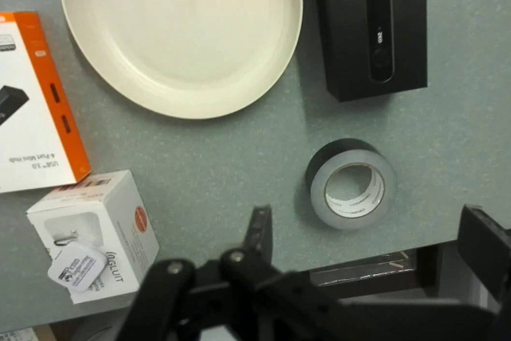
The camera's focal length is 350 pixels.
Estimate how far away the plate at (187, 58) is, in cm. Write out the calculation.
Physical size ≈ 22.8 cm
Edges: (86, 59), (290, 59)
Size in the image = 290 - 86 = 204 px
Depth = focal length * physical size / size in the image = 350 * 22.8 / 204 = 39.1 cm
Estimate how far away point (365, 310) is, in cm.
9.1
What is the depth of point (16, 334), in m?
0.632
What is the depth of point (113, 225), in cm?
41.1
